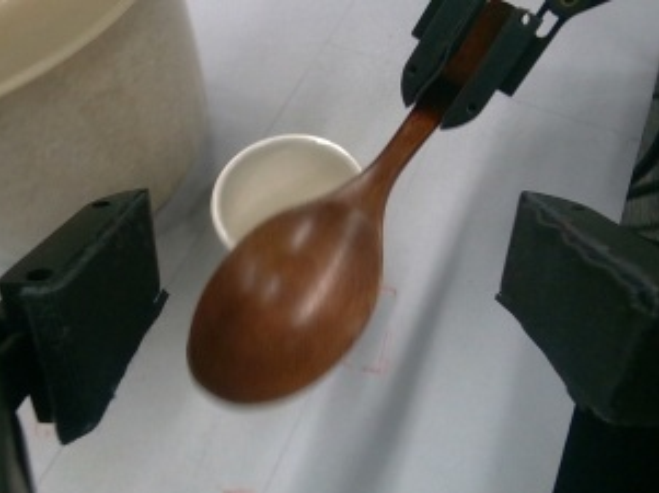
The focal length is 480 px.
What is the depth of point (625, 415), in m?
0.075
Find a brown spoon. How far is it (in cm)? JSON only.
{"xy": [287, 301], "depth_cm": 11.1}
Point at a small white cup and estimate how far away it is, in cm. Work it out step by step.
Pixel: (287, 169)
Edges: (213, 213), (334, 143)
Size in pixels = √((334 - 213)² + (213 - 143)²) = 140 px
True size ≈ 5.7 cm
Depth = focal length · true size / size in pixels = 480 · 5.7 / 140 = 19.5 cm
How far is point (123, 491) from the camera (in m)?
0.208
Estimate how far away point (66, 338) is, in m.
0.073
